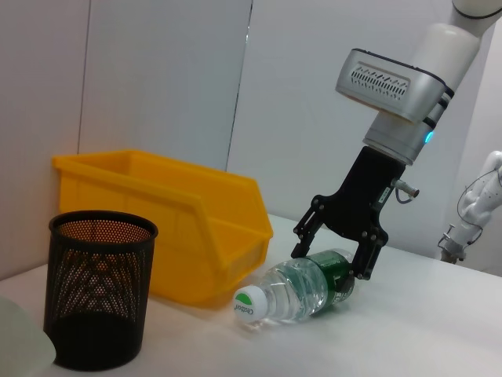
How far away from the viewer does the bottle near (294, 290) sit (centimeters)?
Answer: around 46.3 cm
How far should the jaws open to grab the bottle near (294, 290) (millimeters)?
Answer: around 62 mm
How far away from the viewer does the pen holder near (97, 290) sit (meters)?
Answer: around 0.357 m
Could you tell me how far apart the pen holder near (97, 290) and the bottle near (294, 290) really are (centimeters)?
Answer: around 19.1 cm
